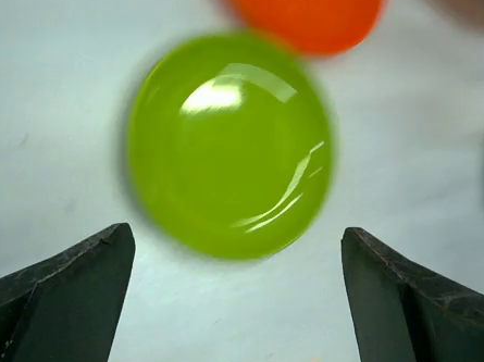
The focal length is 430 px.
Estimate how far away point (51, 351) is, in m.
0.092
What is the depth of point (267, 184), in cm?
29.2
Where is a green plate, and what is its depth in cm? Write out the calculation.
Location: (231, 148)
Edge pixels: (230, 35), (230, 258)
Size in pixels = 258 − 35 = 223 px
Physical size ≈ 14.2 cm
Distance = focal length × physical size / size in pixels = 430 × 14.2 / 223 = 27.4 cm
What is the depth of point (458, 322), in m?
0.067
